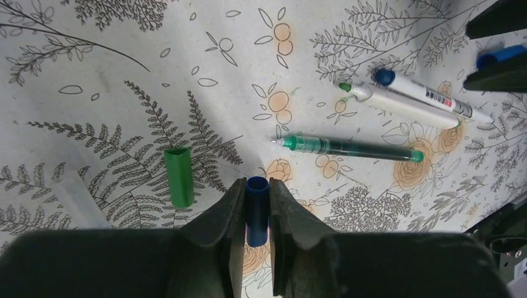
Projected onto the approach axis, the distance from the fingertips to the white pen at pixel <392, 80> comes to 6 cm.
Relative to the jaws, the side-to-side position of the white pen at pixel <392, 80> is 8 cm to the right.
